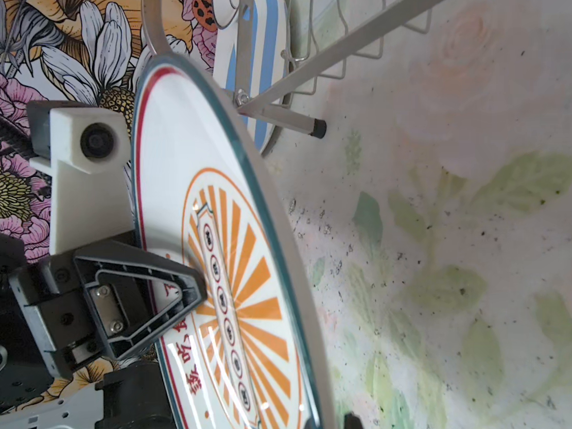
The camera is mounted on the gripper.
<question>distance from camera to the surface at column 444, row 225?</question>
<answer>0.202m</answer>
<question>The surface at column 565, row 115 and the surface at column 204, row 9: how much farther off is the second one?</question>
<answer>0.508m</answer>
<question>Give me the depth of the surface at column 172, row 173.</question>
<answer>0.182m</answer>
